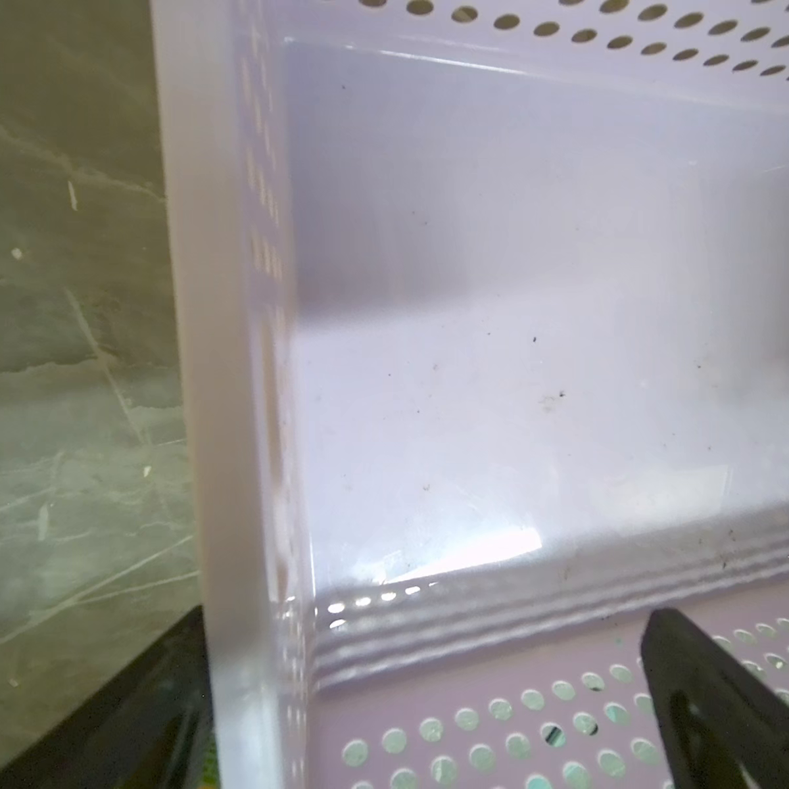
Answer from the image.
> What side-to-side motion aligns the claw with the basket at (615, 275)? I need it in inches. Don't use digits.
right three inches
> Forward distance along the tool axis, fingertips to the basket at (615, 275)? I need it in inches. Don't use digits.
five inches
